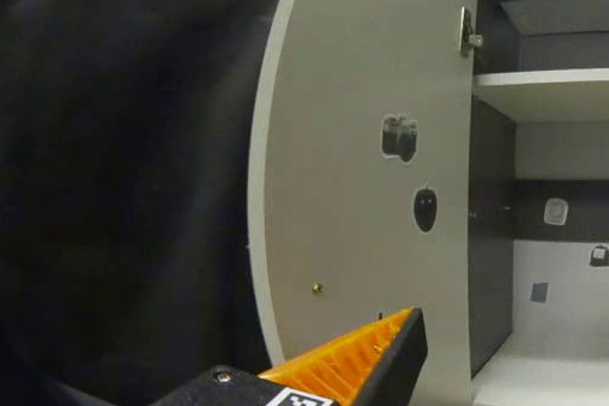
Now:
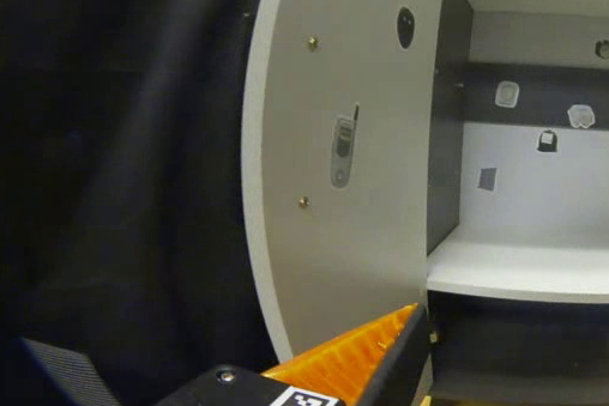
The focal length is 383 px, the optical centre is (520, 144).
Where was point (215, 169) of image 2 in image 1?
hidden
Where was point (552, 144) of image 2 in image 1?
[604, 258]
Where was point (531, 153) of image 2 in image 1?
[583, 268]
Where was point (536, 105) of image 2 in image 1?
[586, 222]
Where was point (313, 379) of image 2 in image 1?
on the gripper
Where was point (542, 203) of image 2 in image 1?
[596, 315]
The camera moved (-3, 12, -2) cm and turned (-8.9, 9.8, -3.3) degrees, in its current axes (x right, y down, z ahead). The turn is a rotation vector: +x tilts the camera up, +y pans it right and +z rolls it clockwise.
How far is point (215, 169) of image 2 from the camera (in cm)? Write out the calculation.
Same point in image 1: hidden, so can't triangulate
Depth by eye: about 51.1 cm
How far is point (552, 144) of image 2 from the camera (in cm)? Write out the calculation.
Same point in image 1: (604, 258)
Lens distortion: too large to triangulate
Depth by eye: about 63.6 cm
